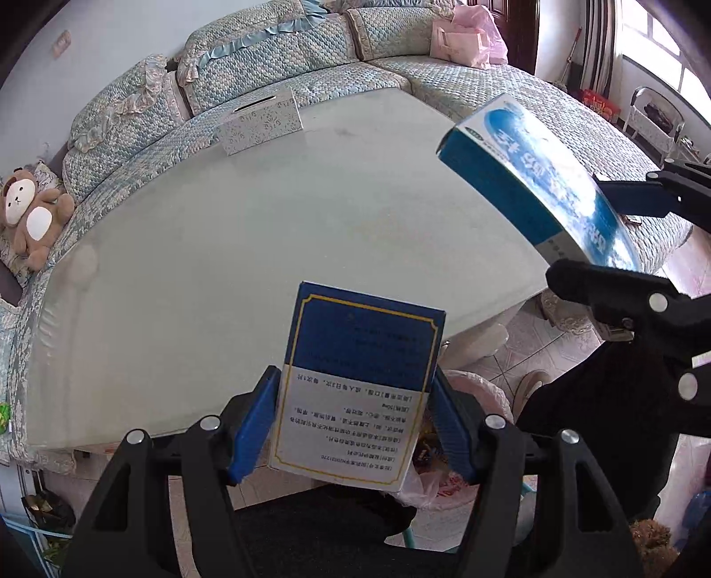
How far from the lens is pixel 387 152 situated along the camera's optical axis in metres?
0.432

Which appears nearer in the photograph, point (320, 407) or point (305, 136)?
point (320, 407)

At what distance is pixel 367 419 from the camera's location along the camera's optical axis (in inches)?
4.02

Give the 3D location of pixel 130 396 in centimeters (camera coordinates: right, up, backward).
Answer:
(-31.8, -14.0, -27.8)

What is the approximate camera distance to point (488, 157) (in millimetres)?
75

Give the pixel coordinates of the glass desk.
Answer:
(222,249)

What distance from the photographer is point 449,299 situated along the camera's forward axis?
0.933ft

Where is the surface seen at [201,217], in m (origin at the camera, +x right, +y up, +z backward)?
(-0.273, 0.148, -0.427)

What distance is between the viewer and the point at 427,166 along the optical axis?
39.8 centimetres

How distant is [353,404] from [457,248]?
268 mm

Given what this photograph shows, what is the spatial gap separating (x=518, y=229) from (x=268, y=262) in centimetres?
31.1

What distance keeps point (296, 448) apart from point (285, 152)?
53.6cm

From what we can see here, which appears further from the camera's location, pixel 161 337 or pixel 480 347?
pixel 480 347

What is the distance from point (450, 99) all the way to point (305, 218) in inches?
28.58

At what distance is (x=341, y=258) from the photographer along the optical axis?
1.085ft

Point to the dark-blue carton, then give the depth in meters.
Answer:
(356, 391), 0.104 meters

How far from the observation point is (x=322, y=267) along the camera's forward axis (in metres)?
0.328

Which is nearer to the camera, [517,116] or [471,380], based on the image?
[517,116]

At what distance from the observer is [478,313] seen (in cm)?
27.3
